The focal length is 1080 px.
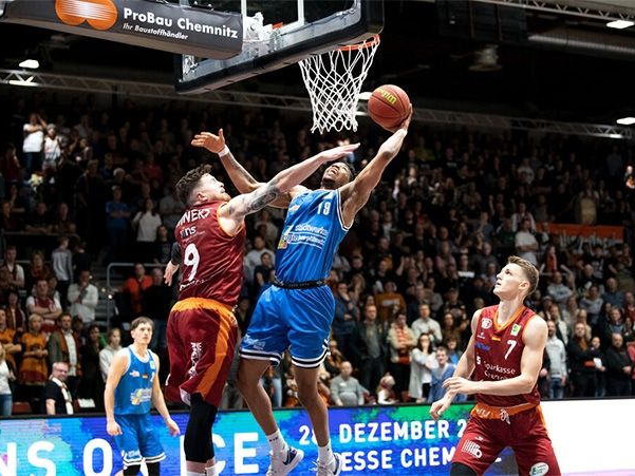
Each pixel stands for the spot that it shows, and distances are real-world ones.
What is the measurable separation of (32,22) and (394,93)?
2554 mm

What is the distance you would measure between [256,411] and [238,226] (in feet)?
4.12

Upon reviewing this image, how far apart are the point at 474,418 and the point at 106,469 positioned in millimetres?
5052

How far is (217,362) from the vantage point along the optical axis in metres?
6.79

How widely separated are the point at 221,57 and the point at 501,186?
15.1m

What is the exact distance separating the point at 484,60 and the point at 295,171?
1589cm

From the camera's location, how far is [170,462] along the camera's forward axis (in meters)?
11.4

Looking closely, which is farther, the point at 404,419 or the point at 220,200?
the point at 404,419

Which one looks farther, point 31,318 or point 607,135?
point 607,135

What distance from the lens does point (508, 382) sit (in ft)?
23.2

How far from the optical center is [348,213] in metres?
7.16

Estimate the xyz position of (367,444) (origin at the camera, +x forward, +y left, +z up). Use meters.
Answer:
(12.46, -0.57, -2.39)

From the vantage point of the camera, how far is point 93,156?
18.6 meters

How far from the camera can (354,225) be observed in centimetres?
1986

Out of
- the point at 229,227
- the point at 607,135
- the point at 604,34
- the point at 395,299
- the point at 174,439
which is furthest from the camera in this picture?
the point at 607,135

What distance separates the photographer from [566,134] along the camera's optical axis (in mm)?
27084

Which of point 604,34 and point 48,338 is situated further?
point 604,34

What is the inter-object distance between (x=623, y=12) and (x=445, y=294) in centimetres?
554

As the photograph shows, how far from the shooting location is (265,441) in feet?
38.9

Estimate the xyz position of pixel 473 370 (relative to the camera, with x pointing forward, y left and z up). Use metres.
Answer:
(7.94, -1.15, -0.98)

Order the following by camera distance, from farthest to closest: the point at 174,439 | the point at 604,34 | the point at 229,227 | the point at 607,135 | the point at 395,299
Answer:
the point at 607,135, the point at 604,34, the point at 395,299, the point at 174,439, the point at 229,227

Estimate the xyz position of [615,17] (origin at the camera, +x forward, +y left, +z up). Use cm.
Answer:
(1778, -491, 364)

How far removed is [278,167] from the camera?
20059mm
